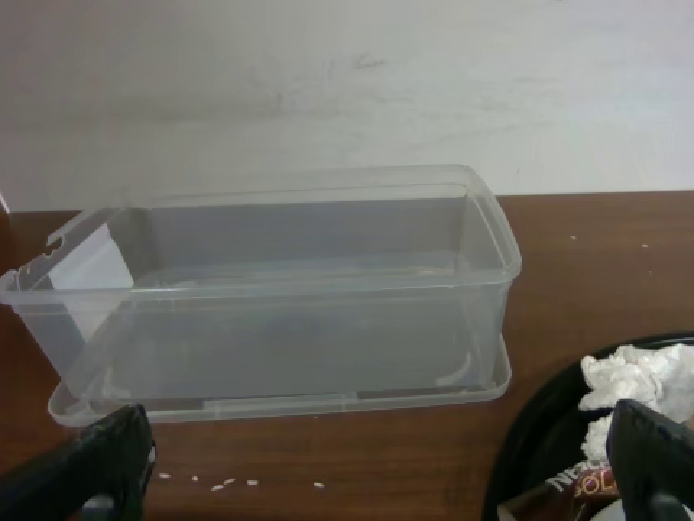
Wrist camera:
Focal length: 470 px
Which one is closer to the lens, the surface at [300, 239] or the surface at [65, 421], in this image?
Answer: The surface at [65, 421]
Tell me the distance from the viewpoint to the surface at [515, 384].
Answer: Around 32.5 cm
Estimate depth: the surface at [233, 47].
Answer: Around 54.9 cm
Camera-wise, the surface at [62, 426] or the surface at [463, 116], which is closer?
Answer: The surface at [62, 426]
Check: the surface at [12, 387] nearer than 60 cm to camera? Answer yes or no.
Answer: Yes
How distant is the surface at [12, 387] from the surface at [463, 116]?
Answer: Around 51.5 cm
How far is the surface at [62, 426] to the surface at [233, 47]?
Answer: Around 42.3 cm
